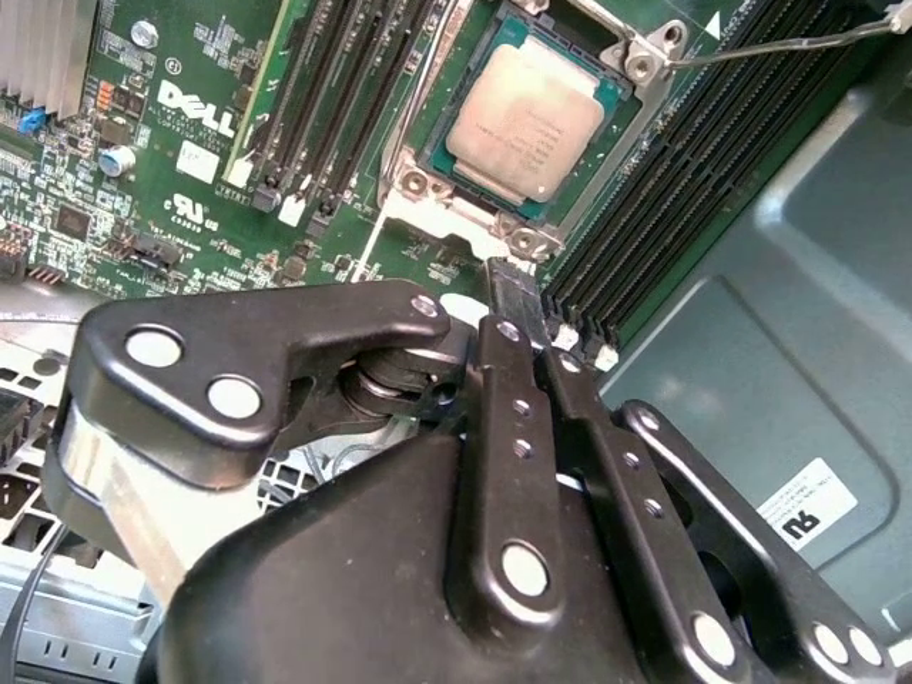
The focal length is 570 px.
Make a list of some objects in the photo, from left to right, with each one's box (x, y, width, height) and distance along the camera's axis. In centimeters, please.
silver metal heatsink: [0, 0, 98, 118]; 17.2 cm
green motherboard: [0, 0, 777, 298]; 19.8 cm

